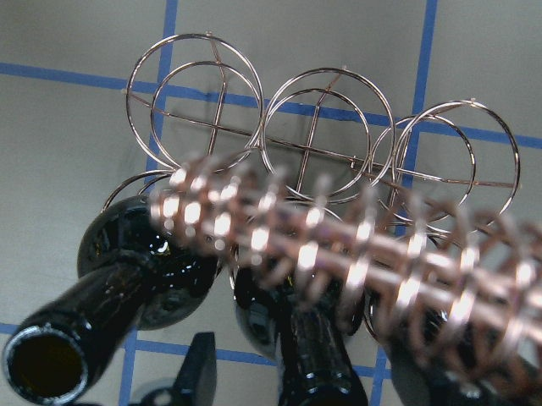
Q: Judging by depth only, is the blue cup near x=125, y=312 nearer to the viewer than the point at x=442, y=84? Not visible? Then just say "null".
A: null
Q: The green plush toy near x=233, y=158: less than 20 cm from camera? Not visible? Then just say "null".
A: null
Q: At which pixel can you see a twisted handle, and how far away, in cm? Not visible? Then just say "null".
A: x=339, y=245, 12 cm
